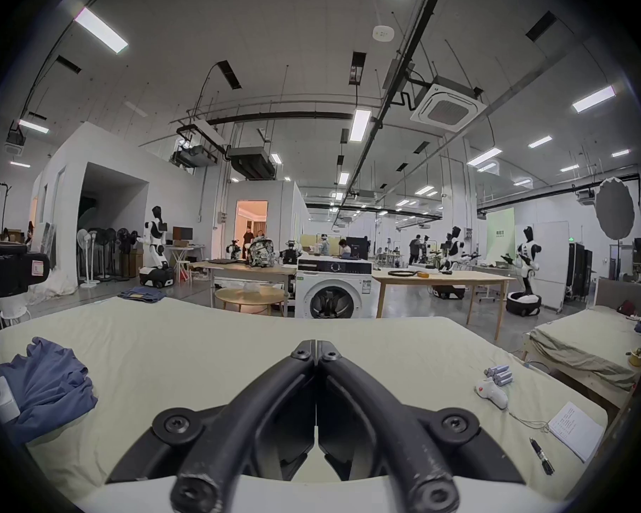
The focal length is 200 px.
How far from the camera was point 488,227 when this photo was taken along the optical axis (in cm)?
412.9

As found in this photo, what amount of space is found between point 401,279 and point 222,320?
1335 millimetres

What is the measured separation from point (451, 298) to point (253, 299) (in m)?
4.04

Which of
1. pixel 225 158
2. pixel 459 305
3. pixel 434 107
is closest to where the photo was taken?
pixel 434 107

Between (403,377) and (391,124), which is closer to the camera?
(403,377)

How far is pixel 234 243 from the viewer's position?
3.76 m

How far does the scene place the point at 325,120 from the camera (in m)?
5.89

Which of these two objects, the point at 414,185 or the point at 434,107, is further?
the point at 414,185

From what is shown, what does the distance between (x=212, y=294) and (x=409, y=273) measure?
1946 mm

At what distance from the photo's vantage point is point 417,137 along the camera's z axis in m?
6.14

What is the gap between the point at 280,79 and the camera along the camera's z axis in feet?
12.61

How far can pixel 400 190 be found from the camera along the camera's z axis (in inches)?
338.11

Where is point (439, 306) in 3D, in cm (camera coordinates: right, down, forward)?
(233.9, 98.9, 345.4)

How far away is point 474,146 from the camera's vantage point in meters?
5.50

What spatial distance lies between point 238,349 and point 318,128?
7.71 metres

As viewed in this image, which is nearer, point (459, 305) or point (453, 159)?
point (459, 305)

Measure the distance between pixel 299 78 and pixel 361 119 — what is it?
8.019ft

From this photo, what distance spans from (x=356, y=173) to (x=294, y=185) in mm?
2325

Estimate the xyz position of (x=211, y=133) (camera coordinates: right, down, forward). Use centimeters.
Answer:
(-248.4, -284.0, 360.8)

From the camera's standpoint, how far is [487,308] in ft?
9.64

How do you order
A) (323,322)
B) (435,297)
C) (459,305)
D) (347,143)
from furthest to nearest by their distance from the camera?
(347,143) > (435,297) > (459,305) > (323,322)

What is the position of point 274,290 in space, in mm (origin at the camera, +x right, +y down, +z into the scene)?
(-521, 382, 2197)

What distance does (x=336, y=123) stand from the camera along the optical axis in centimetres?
608.1
